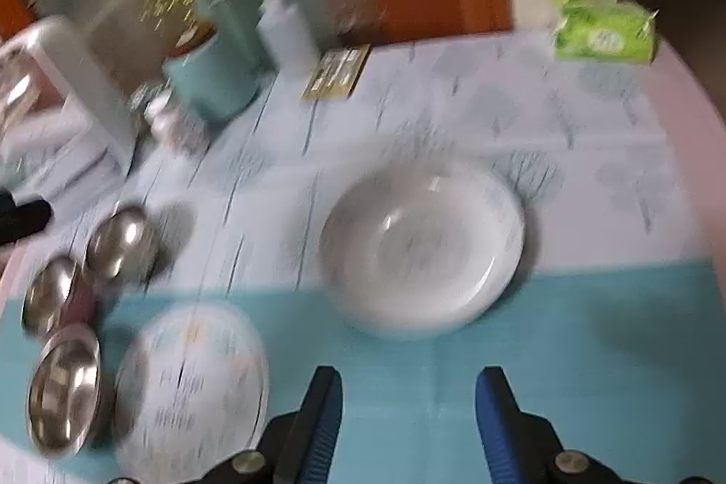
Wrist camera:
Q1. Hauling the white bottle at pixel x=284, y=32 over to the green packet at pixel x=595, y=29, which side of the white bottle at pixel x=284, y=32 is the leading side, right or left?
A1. right

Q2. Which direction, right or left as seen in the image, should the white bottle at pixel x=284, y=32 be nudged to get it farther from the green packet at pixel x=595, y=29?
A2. left

